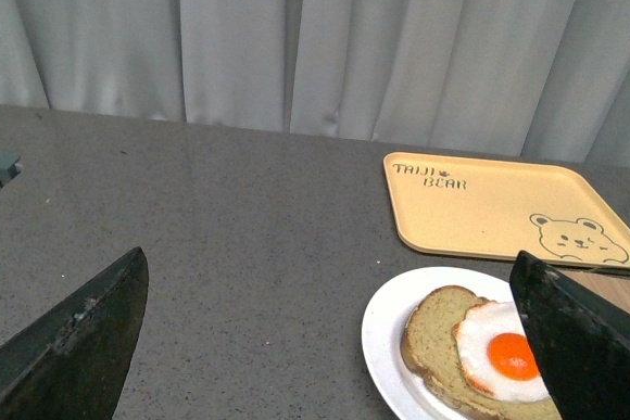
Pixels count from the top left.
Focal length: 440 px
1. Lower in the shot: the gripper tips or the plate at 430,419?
The plate at 430,419.
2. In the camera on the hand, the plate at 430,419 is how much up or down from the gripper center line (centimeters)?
25.0 cm down.
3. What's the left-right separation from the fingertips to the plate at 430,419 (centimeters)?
10.2 cm right.
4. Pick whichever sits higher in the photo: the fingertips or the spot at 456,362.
The fingertips.
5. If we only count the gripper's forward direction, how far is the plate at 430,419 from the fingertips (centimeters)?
Approx. 11.7 cm.
